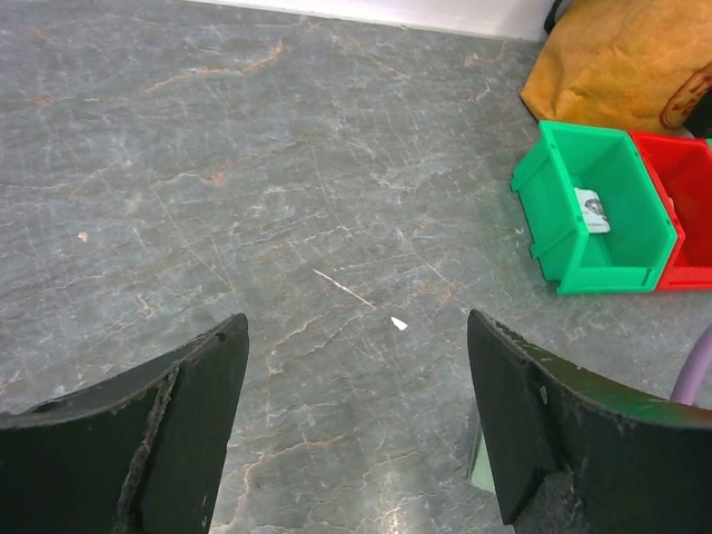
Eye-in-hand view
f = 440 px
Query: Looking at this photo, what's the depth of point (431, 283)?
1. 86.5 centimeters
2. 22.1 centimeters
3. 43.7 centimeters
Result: 3.
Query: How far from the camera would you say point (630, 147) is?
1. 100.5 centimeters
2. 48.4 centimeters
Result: 2.
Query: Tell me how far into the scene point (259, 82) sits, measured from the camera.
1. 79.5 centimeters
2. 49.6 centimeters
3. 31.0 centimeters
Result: 2.
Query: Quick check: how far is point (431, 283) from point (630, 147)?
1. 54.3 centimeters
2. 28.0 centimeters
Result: 2.
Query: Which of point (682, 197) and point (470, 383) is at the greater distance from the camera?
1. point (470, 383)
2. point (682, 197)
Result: 2.
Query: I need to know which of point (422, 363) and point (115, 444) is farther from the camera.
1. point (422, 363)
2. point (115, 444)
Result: 1.
